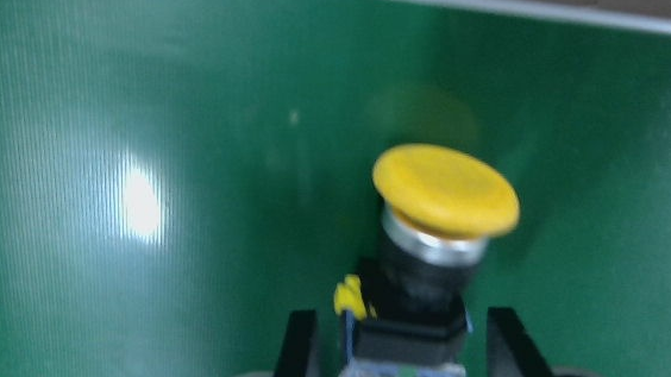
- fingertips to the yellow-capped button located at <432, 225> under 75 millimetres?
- Yes.
